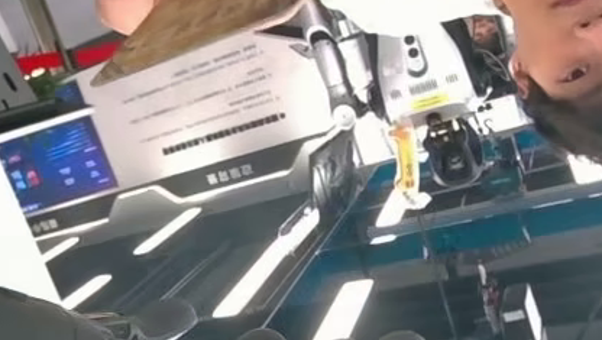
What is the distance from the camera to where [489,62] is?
1.903 meters

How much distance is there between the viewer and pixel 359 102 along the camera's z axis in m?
2.043

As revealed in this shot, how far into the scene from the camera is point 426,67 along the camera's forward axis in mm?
1876

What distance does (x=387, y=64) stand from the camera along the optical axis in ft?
6.246

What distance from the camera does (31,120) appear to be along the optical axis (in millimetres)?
1439
